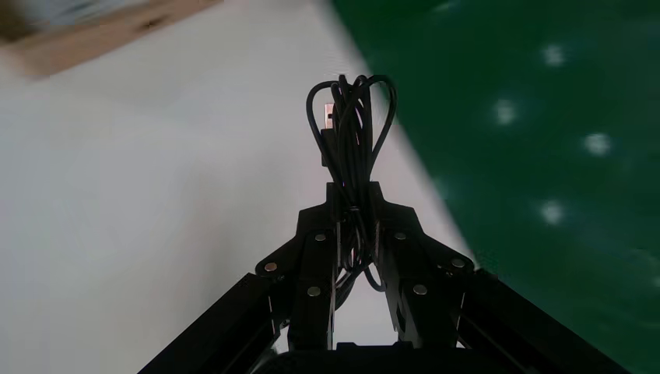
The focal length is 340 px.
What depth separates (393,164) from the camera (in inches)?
16.34

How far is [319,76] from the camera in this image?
1.202 ft

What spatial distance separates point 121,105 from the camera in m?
0.28

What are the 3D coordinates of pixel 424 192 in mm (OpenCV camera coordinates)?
(119, 2, 440)

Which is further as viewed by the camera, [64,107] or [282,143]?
[282,143]

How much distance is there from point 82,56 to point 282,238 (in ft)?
0.73

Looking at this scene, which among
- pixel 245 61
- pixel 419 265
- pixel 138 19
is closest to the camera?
pixel 419 265

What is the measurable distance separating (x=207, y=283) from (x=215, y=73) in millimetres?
192

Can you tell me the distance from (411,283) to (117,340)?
0.914 feet

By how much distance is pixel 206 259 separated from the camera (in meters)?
0.30

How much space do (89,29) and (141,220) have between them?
5.72 inches

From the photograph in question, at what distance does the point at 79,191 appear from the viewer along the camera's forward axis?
26.1cm

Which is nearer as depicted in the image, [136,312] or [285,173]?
[136,312]

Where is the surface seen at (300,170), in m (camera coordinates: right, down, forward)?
(-0.033, -0.021, 0.352)

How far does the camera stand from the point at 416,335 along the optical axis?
0.08 metres

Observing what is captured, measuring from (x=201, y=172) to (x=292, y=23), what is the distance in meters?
0.18

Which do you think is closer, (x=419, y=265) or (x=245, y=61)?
(x=419, y=265)

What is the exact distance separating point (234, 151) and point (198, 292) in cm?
13.1

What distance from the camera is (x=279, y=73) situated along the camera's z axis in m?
0.34

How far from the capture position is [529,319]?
80mm

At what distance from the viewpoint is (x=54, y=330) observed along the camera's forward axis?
250mm

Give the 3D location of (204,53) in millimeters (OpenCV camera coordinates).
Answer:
(-117, -126, 309)

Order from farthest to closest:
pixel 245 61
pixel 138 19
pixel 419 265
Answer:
1. pixel 245 61
2. pixel 138 19
3. pixel 419 265
